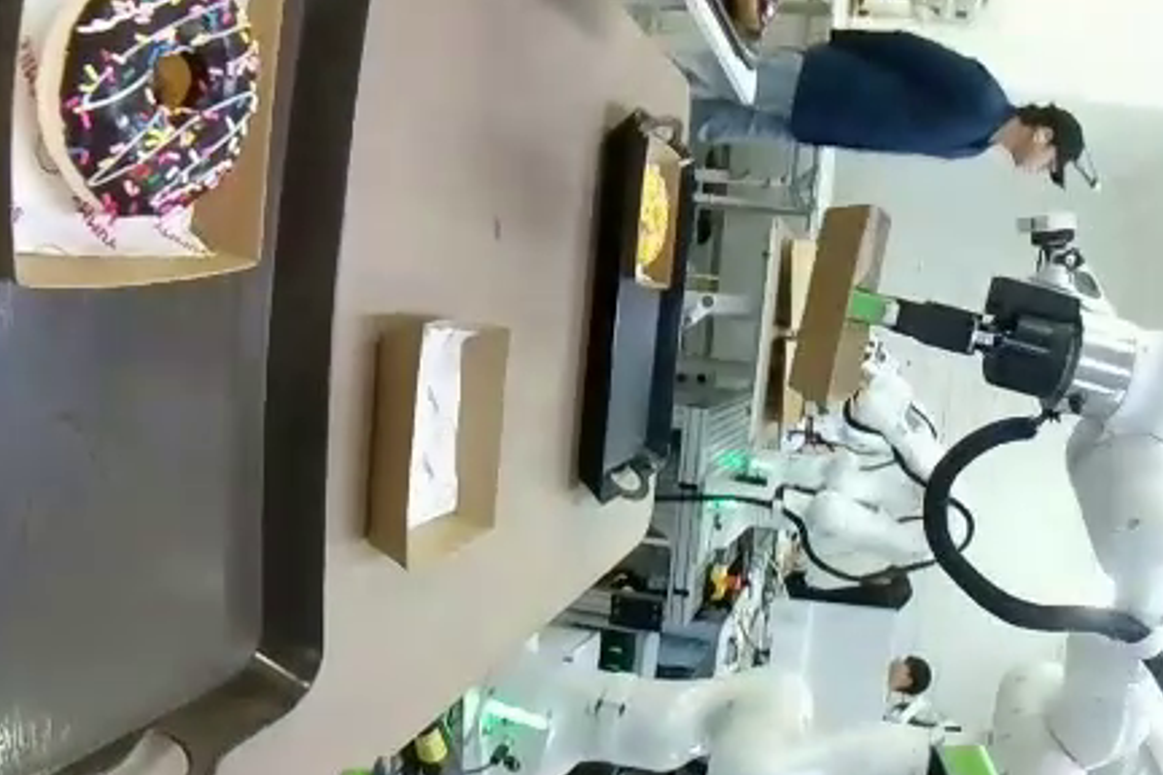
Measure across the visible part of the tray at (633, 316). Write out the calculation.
Physical span ≈ 39.7 cm
Edges: (622, 495), (654, 122)
Span in the image = √((654 − 622)² + (495 − 122)²) = 374 px
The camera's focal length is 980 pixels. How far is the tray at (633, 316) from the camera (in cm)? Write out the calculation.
Depth = focal length × physical span ÷ span in the image = 980 × 39.7 ÷ 374 = 104.0 cm
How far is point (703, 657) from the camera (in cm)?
301.0
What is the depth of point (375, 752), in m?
0.60
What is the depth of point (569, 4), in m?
0.75
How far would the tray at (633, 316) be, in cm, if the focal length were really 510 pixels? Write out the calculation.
Depth = focal length × physical span ÷ span in the image = 510 × 39.7 ÷ 374 = 54.1 cm
